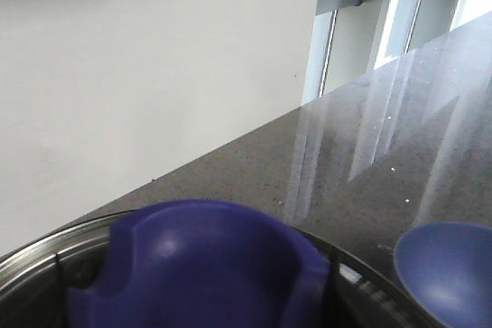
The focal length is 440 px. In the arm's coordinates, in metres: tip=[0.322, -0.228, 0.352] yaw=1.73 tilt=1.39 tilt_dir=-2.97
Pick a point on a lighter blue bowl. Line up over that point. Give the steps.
Lighter blue bowl: at (442, 258)
Going straight down, the gripper lands at: (202, 290)
Gap right in the image ~ 0.213 m
Gap up in the image ~ 0.217 m
Image right, in the arm's axes = (cos(yaw), sin(yaw)) = (cos(1.73), sin(1.73)) = (-0.159, 0.987)
Image up, in the arm's axes = (-sin(yaw), cos(yaw)) = (-0.987, -0.159)
Move = gap right * image right + gap up * image up = 0.213 * (-0.159, 0.987) + 0.217 * (-0.987, -0.159) = (-0.248, 0.176) m
Target = tip + move = (0.322, -0.228) + (-0.248, 0.176) = (0.074, -0.052) m
Length of the move = sqrt((-0.248)**2 + 0.176**2) = 0.304 m
Lined up before moving (within 0.02 m)? 0.304 >= 0.02, so no
